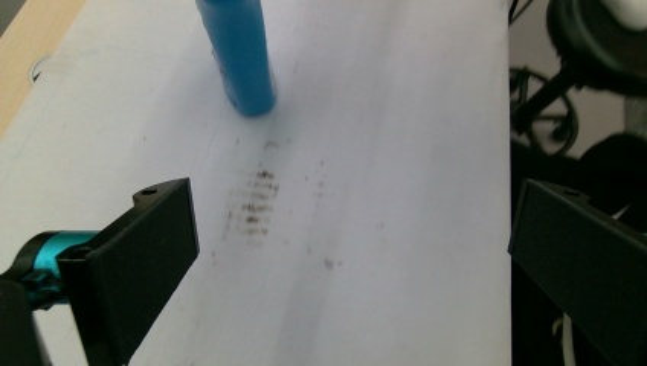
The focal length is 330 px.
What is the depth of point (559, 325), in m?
0.374
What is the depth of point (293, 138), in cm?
34.2
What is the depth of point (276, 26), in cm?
39.8
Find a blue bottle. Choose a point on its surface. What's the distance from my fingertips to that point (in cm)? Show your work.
Where the fingertips would meet: pixel (351, 204), depth: about 11.4 cm
Blue bottle: pixel (232, 17), depth: about 21.9 cm
Forward = object depth - fingertip depth = 21.9 - 11.4 = 10.5 cm
Right of the fingertips: about -7.0 cm
Down from the fingertips: about -11.7 cm
Total distance = sqrt(forward^2 + right^2 + down^2) = sqrt(10.5^2 + (-7.0)^2 + (-11.7)^2) = 17.2 cm
